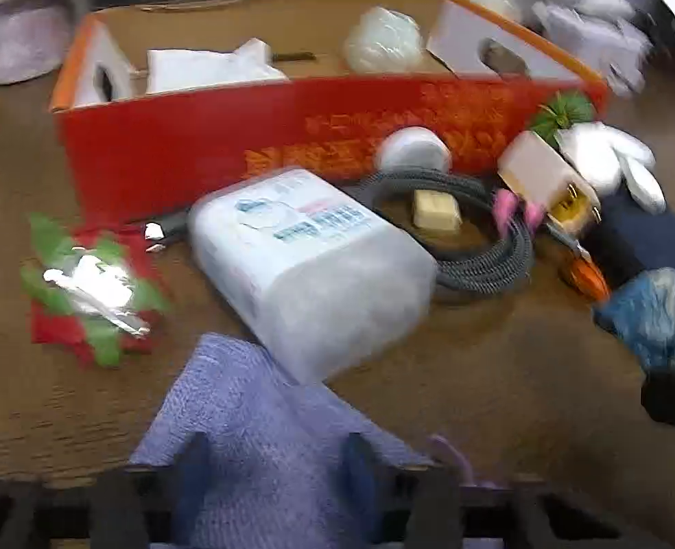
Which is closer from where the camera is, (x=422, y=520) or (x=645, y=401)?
(x=422, y=520)

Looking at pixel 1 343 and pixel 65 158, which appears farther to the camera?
pixel 65 158

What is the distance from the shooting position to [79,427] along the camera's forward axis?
0.17m

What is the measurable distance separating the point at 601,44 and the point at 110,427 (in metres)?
0.56

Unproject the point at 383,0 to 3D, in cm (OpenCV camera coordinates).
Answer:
(4.7, -24.9, 41.8)

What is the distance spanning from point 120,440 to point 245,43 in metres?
0.35

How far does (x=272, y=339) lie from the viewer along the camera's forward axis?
172mm

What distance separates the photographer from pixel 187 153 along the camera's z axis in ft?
0.75

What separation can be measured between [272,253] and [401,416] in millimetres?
75

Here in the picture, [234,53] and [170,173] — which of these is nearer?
[170,173]

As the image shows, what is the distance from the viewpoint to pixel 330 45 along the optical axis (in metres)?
0.43

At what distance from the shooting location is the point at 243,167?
245 millimetres

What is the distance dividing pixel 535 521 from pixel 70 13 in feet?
1.87

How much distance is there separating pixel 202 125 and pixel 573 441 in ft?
0.68

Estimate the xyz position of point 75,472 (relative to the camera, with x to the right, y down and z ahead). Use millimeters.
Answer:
(-91, 68, 153)

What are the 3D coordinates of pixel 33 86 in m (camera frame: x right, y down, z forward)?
(-0.285, -0.191, 0.409)

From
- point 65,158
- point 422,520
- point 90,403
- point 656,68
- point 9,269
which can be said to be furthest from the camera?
point 656,68

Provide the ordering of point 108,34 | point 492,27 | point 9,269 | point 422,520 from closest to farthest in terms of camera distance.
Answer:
1. point 422,520
2. point 9,269
3. point 108,34
4. point 492,27

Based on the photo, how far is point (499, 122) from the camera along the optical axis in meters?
0.27

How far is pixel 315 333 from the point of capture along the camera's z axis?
17.3 cm

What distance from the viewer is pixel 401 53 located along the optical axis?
37.6 cm

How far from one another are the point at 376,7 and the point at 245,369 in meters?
0.38

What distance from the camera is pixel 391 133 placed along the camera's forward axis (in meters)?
0.26
